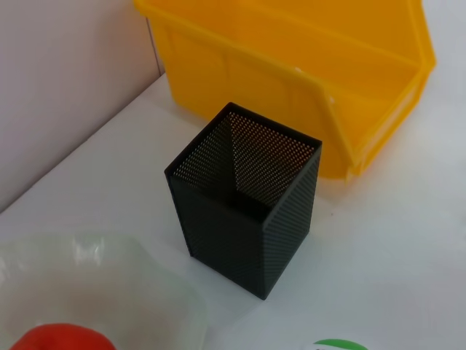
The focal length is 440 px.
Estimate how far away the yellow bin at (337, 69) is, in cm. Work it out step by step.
Physical size ~ 23.0 cm
Edges: (171, 89), (422, 89)
Size in the image = 422 - 171 = 251 px
Distance = focal length * physical size / size in the image = 440 * 23.0 / 251 = 40.3 cm
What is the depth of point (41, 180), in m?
0.416
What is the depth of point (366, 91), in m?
0.431
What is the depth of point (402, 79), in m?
0.396
